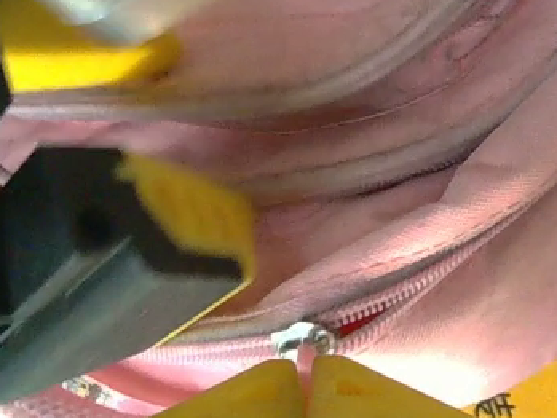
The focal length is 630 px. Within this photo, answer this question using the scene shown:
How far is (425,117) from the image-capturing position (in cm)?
15.7

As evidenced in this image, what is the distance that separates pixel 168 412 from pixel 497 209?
85mm

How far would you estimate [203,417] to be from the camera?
0.244ft

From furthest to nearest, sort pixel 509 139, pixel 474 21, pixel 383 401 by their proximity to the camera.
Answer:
pixel 474 21, pixel 509 139, pixel 383 401

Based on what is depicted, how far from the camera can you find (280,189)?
162mm

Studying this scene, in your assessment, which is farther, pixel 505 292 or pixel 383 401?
pixel 505 292

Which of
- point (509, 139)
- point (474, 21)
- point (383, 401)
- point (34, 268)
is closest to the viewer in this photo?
point (383, 401)

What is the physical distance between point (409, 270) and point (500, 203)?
0.94 inches

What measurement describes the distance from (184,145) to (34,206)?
0.09 m

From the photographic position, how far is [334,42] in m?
0.17

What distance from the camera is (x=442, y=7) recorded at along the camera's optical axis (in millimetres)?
159

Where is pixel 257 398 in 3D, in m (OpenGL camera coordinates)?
(-0.003, -0.023, -0.080)

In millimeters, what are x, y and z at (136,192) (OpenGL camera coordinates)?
(-23, 3, -103)

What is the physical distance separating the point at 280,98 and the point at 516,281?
0.250 feet

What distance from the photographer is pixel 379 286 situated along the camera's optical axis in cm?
13.3

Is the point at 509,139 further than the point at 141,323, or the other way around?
the point at 509,139

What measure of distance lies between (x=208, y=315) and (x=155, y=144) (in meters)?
0.06

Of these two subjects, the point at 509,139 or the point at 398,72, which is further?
the point at 398,72

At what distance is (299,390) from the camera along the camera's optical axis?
8.1 cm

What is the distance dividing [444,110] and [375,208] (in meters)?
0.03

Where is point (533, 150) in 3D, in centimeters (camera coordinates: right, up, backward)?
(5.6, 1.3, -13.5)

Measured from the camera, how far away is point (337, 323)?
0.14 meters

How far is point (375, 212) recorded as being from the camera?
0.15 meters
